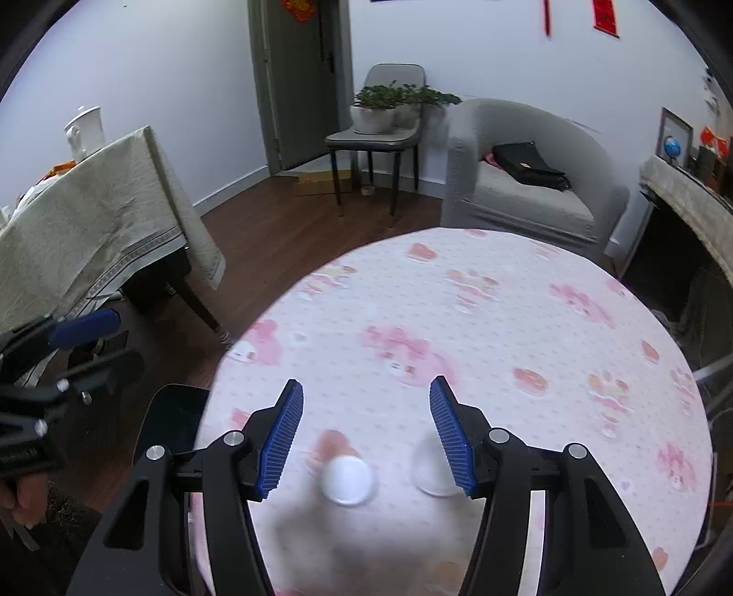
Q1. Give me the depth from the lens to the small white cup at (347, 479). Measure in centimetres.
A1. Its depth is about 13.6 centimeters.

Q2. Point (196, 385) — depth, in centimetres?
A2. That's 76.2 centimeters.

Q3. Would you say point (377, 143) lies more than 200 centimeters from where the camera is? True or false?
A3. false

